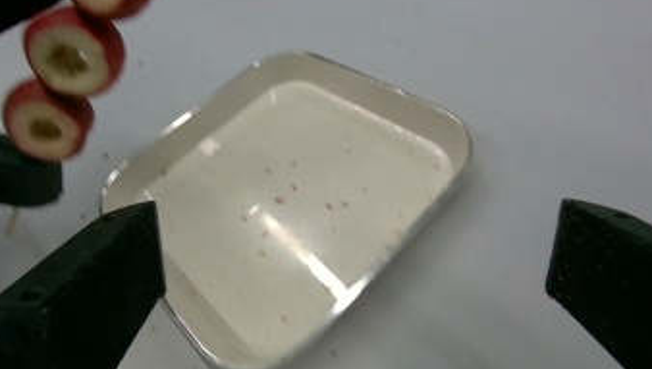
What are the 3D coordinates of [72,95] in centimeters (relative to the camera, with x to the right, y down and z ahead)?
(-9.2, -3.2, 15.0)

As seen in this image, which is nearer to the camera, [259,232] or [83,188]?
[259,232]

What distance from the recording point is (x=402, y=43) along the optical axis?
0.272m

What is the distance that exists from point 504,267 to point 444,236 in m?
0.027

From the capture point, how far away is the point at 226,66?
0.300 m

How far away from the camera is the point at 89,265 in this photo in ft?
0.218

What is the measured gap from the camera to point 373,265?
0.582 feet

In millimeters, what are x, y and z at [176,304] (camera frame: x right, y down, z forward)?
(-64, 51, 178)

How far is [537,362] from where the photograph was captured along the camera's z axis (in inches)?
5.73

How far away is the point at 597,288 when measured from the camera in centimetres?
8.0

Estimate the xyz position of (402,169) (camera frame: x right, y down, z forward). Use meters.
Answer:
(0.037, -0.007, 0.206)

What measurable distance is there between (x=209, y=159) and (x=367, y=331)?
134mm

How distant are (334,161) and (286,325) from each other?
0.285ft

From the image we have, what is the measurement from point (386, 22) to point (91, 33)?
0.205 m

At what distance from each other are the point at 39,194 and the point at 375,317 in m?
0.143

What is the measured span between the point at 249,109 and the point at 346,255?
124 mm

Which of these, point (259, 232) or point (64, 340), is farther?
point (259, 232)

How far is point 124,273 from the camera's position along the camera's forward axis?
76 mm

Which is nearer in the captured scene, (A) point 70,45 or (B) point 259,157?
(A) point 70,45

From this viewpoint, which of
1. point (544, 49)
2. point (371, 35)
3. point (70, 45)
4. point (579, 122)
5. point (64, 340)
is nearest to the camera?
point (64, 340)

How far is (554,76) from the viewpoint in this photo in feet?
0.744

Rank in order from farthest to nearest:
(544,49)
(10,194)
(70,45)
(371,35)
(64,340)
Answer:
(371,35)
(544,49)
(10,194)
(70,45)
(64,340)

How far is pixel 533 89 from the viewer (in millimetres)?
224
